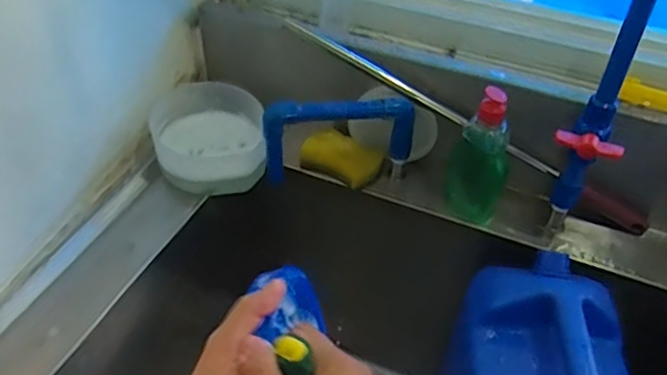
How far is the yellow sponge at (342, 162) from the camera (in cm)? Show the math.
Endpoints: (303, 140), (379, 173)
True span ~ 10.7 cm
Apparent span = sqrt((379 - 303)**2 + (173 - 140)**2) = 83 px
Focal length ~ 590 px
Depth = focal length * true span / apparent span = 590 * 10.7 / 83 = 76.1 cm
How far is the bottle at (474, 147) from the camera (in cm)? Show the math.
Endpoints: (504, 92), (461, 218)
True span ~ 15.7 cm
Apparent span = sqrt((504 - 461)**2 + (218 - 92)**2) = 133 px
Depth = focal length * true span / apparent span = 590 * 15.7 / 133 = 69.6 cm
